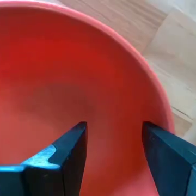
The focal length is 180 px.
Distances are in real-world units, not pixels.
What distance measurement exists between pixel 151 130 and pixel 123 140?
1.65 inches

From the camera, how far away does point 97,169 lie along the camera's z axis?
138 millimetres

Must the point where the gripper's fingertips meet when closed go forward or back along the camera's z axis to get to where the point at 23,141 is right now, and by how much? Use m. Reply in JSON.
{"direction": "forward", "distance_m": 0.037}

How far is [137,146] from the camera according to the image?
122 mm

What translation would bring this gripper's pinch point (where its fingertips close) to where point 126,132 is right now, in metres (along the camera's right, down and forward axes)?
(0.009, 0.006, 0.020)

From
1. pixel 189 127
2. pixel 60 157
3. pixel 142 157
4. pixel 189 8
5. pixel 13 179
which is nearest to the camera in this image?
pixel 13 179

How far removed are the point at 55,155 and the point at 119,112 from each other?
2.91 inches

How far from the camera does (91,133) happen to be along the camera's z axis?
0.476 feet

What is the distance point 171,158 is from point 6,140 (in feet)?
0.409

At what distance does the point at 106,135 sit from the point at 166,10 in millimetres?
112

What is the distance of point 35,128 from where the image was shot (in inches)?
5.83

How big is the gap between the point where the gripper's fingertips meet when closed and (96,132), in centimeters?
3.8

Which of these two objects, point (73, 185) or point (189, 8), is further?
point (189, 8)

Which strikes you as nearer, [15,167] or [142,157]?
[15,167]

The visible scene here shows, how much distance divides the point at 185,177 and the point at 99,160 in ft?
0.278

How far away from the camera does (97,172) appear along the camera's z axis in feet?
0.449

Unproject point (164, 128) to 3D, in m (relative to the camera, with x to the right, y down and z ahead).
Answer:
(0.037, 0.017, 0.097)

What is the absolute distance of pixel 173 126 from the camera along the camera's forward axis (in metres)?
0.096

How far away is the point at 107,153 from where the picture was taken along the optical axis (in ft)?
0.449

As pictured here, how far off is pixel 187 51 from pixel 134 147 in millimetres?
92

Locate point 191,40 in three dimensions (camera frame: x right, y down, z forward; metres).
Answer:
(0.078, -0.048, 0.147)

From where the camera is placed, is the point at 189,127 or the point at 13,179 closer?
the point at 13,179

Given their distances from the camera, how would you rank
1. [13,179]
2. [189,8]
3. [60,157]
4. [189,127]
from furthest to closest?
[189,127] → [189,8] → [60,157] → [13,179]

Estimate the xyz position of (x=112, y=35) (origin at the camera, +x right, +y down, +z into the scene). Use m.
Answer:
(0.007, -0.032, 0.092)

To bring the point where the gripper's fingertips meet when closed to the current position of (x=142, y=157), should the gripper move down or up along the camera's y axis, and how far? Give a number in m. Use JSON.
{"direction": "down", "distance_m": 0.020}

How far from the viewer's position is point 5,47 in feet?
0.372

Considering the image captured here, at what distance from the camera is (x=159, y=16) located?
0.472ft
